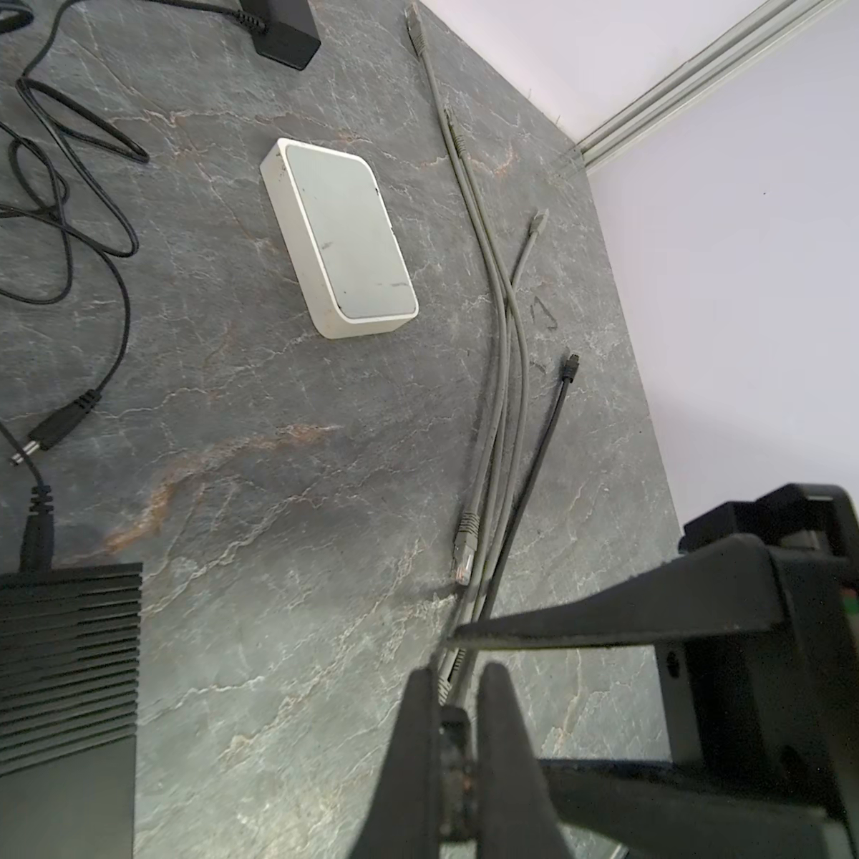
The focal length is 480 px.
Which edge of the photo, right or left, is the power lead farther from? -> Right.
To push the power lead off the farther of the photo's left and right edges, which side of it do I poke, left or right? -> Left.
